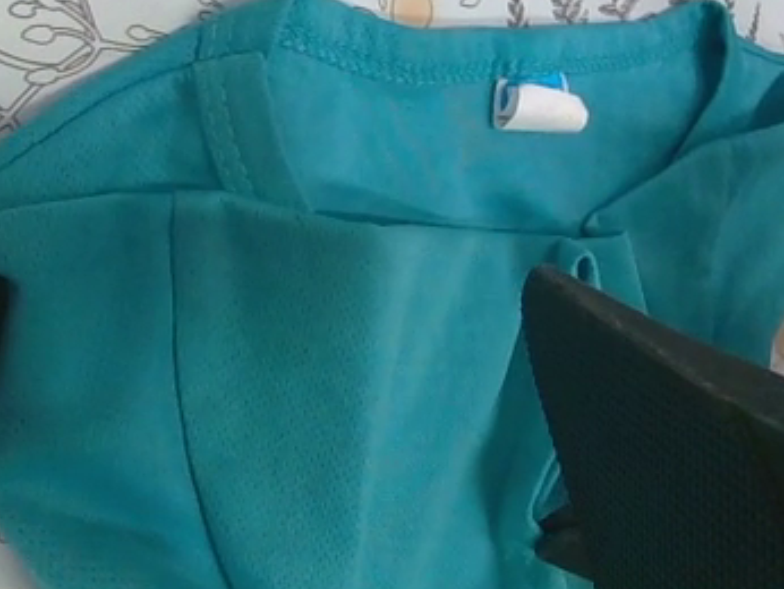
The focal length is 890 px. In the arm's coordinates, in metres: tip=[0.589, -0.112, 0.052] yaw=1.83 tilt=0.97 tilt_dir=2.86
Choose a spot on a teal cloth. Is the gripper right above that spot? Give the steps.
Teal cloth: pixel (268, 465)
Going straight down, the gripper lands at: (200, 265)
Gap right in the image ≈ 0.011 m
Gap up in the image ≈ -0.039 m
Image right, in the arm's axes = (cos(yaw), sin(yaw)) = (cos(1.83), sin(1.83)) = (-0.256, 0.967)
Image up, in the arm's axes = (-sin(yaw), cos(yaw)) = (-0.967, -0.256)
Move = gap right · image right + gap up · image up = 0.011 · (-0.256, 0.967) + (-0.039) · (-0.967, -0.256) = (0.035, 0.021) m
Target = tip + move = (0.589, -0.112) + (0.035, 0.021) = (0.624, -0.091) m
Length of the move = √(0.035² + 0.021²) = 0.041 m
Lined up (within 0.02 m)? 0.041 ≥ 0.02, so no
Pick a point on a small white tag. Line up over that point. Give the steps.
Small white tag: pixel (524, 107)
Going straight down, the gripper lands at: (200, 265)
Gap right in the image ≈ 0.091 m
Gap up in the image ≈ 0.028 m
Image right, in the arm's axes = (cos(yaw), sin(yaw)) = (cos(1.83), sin(1.83)) = (-0.256, 0.967)
Image up, in the arm's axes = (-sin(yaw), cos(yaw)) = (-0.967, -0.256)
Move = gap right · image right + gap up · image up = 0.091 · (-0.256, 0.967) + 0.028 · (-0.967, -0.256) = (-0.050, 0.081) m
Target = tip + move = (0.589, -0.112) + (-0.050, 0.081) = (0.539, -0.031) m
Length of the move = √((-0.050)² + 0.081²) = 0.095 m
Already lined up (within 0.02 m)? 0.095 ≥ 0.02, so no
